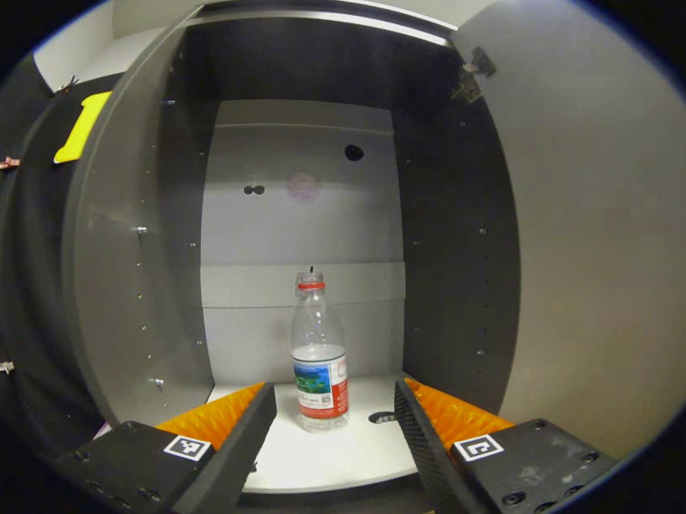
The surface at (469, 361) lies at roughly 0.277m from the camera.
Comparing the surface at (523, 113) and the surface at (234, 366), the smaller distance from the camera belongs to the surface at (523, 113).
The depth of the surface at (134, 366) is 0.152m.
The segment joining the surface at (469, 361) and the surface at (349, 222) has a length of 0.312m.
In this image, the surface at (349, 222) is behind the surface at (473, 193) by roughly 0.178m.
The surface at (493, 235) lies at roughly 0.251m from the camera.
